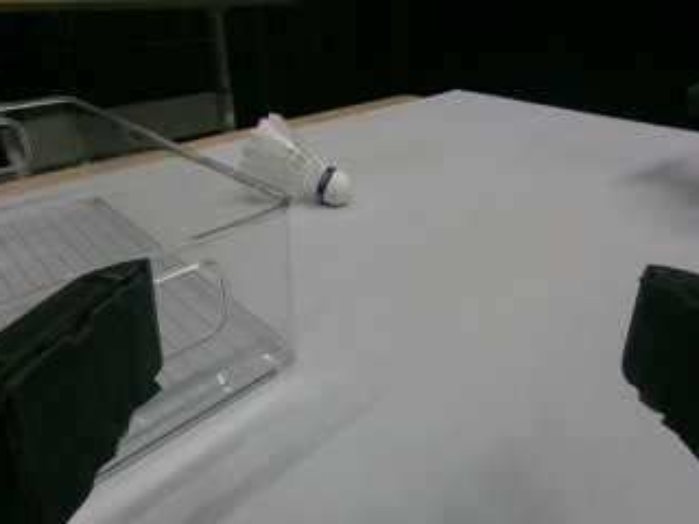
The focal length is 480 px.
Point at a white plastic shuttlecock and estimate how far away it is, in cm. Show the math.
Position in the image: (280, 162)
Edges: (251, 135), (330, 203)
Apparent size = √((330 − 251)² + (203 − 135)²) = 104 px
True size ≈ 7.7 cm
Depth = focal length × true size / apparent size = 480 × 7.7 / 104 = 35.5 cm
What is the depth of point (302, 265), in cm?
29.0
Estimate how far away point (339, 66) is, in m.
1.522
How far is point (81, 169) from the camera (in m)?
0.361
